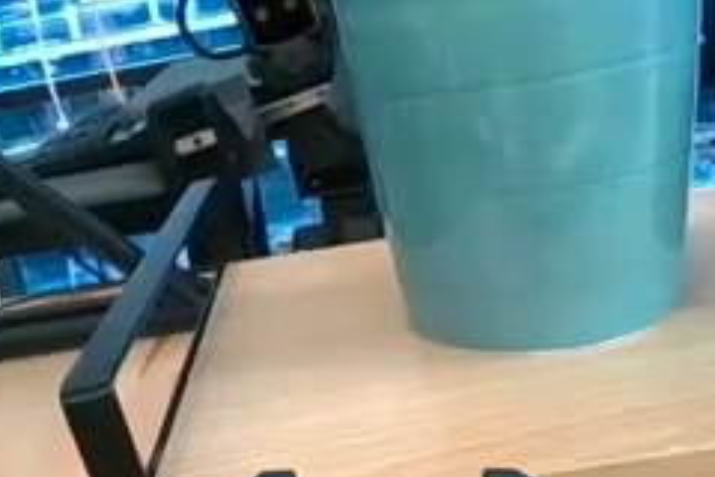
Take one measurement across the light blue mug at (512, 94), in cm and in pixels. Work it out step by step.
True size ≈ 8.2 cm
Endpoints: (359, 121), (696, 62)
Size in the image = √((696 - 359)² + (121 - 62)²) = 342 px
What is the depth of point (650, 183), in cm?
23.6
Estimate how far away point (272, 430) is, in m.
0.23
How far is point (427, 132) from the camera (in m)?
0.23
